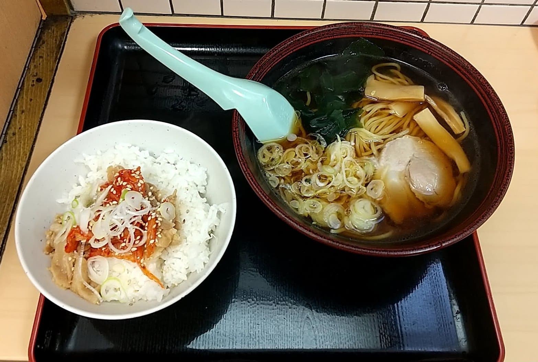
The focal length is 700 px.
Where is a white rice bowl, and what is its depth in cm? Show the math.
Location: (158, 169)
Edges: (15, 230), (234, 193)
Span in pixels = √((234 - 15)² + (230 - 193)²) = 222 px
Actual span ≈ 17.4 cm
Depth = focal length × actual span / span in pixels = 700 × 17.4 / 222 = 54.9 cm
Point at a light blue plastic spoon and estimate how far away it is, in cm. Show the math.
Location: (219, 85)
Edges: (119, 22), (292, 130)
Span in pixels = √((292 - 119)² + (130 - 22)²) = 204 px
Actual span ≈ 15.8 cm
Depth = focal length × actual span / span in pixels = 700 × 15.8 / 204 = 54.2 cm
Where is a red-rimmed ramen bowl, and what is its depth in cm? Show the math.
Location: (435, 80)
Edges: (249, 74), (510, 175)
Span in pixels = √((510 - 249)² + (175 - 74)²) = 280 px
Actual span ≈ 22.2 cm
Depth = focal length × actual span / span in pixels = 700 × 22.2 / 280 = 55.5 cm
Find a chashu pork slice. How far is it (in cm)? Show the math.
Location: (414, 178)
Edges: (412, 136), (416, 217)
Span in pixels = √((416 - 412)² + (217 - 136)²) = 81 px
Actual span ≈ 6.5 cm
Depth = focal length × actual span / span in pixels = 700 × 6.5 / 81 = 56.2 cm
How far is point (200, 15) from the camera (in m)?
0.684
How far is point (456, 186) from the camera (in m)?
0.562
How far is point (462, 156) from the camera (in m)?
0.572
